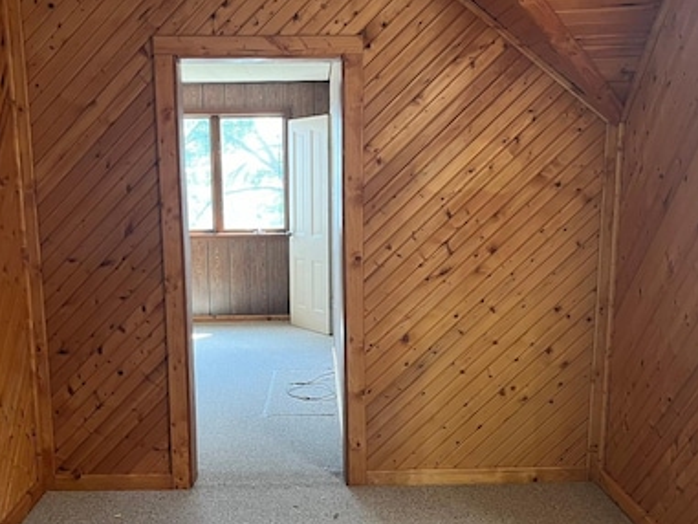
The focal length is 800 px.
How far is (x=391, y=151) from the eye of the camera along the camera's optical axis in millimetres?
3780

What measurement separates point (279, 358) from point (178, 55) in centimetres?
357

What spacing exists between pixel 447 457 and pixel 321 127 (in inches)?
172

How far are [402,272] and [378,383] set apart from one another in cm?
57

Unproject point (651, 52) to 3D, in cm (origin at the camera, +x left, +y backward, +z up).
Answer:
(-124, -339, 86)

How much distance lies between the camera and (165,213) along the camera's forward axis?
375cm

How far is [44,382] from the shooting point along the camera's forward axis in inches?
149

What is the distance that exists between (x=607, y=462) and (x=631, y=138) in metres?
1.54

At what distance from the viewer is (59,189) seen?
3723 millimetres

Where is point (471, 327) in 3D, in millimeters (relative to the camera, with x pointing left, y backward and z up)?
(-597, -3888, -320)

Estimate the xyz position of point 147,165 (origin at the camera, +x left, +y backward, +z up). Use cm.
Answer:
(95, -374, 45)

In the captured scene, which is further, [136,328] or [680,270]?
[136,328]

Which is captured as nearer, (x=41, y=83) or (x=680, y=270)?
(x=680, y=270)

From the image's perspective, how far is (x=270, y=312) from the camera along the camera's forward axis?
861cm

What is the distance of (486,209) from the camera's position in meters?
3.82

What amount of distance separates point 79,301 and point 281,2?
5.52 feet

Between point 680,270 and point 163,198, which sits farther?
point 163,198

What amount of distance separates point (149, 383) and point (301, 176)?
14.7 ft

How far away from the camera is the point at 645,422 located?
134 inches

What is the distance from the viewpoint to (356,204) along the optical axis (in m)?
3.79

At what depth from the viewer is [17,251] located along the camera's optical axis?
11.8 ft
